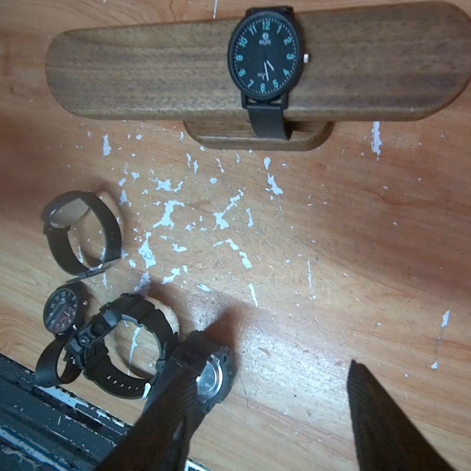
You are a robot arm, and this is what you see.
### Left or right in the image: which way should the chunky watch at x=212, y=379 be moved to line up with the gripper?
Right

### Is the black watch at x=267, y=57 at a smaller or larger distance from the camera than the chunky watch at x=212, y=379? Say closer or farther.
Closer

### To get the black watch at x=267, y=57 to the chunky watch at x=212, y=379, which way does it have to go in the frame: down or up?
Down

